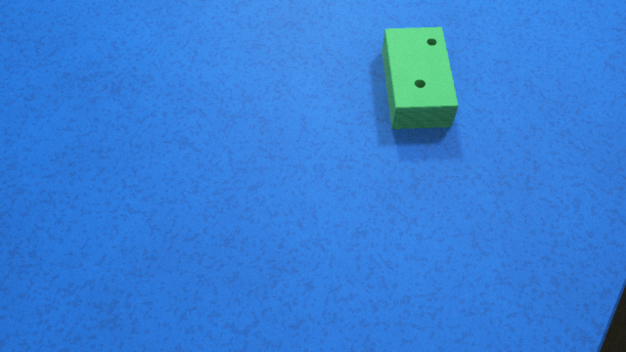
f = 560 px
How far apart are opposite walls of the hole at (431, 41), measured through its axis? 0.7cm
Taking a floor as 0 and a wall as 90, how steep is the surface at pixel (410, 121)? 90°
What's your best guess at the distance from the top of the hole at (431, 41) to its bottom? 0.6cm
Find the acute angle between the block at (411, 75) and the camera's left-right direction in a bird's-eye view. 88°
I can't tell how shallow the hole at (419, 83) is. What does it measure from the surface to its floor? 0.6cm
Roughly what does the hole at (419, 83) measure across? 0.8cm
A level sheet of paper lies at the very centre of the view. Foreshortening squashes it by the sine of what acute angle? 59°
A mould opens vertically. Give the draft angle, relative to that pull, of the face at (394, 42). 90°
